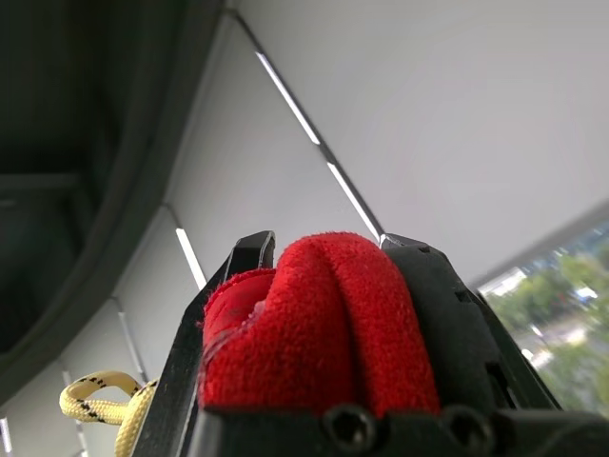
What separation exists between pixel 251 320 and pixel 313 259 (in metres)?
0.015

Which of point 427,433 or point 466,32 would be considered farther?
point 466,32

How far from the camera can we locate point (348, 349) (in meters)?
0.062

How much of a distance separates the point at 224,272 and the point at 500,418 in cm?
5.7

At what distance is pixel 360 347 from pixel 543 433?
30 millimetres

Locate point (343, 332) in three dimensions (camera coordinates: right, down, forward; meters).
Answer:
(0.007, 0.018, 0.061)

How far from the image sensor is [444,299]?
0.066 metres

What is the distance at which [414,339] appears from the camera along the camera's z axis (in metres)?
0.061

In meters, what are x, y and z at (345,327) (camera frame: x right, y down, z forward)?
(0.007, 0.017, 0.062)

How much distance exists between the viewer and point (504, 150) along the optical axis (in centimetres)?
85.8

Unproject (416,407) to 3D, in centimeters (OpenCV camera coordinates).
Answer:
(1.9, 3.1, 6.2)

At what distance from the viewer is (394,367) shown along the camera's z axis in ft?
0.203

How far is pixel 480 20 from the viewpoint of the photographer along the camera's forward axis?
2.736 ft

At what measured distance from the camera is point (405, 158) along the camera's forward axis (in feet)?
3.401

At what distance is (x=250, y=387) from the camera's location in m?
0.060

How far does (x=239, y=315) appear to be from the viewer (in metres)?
0.064

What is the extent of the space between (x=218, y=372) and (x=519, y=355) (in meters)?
0.056

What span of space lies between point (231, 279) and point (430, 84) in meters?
1.014

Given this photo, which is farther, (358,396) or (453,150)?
(453,150)
